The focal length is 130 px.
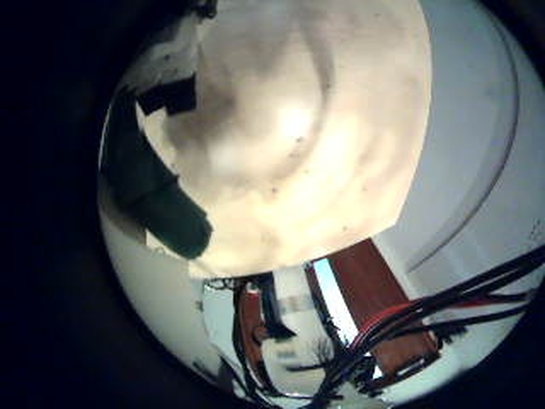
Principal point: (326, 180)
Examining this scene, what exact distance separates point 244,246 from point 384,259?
150.7 centimetres

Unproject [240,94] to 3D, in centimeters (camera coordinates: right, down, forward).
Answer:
(-7.4, -7.3, 8.3)

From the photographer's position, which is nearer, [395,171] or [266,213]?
[266,213]

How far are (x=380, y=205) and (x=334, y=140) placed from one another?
0.583ft

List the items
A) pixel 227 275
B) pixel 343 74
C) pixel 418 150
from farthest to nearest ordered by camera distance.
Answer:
pixel 227 275, pixel 418 150, pixel 343 74

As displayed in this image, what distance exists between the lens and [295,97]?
0.333ft

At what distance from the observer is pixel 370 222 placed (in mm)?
274

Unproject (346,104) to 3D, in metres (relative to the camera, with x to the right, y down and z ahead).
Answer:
(0.020, -0.077, 0.119)

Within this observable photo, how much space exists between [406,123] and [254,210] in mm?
242

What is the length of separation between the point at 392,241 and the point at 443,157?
90.9 centimetres

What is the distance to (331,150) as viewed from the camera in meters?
0.14

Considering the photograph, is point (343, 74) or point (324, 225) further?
point (324, 225)

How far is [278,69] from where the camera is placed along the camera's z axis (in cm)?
8.2

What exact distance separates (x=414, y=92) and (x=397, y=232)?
1222mm

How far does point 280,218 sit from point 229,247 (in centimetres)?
13.0

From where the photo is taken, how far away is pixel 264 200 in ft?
0.49

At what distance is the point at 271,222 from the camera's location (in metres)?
0.18

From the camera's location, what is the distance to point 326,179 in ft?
0.54

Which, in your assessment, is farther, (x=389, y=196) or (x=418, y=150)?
(x=389, y=196)

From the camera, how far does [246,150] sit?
0.368ft

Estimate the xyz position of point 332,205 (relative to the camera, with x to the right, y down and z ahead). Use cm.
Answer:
(0.9, 4.0, 19.7)

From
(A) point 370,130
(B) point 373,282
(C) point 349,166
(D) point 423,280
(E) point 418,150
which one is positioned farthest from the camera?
(B) point 373,282

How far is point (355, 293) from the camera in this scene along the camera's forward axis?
1.00 meters
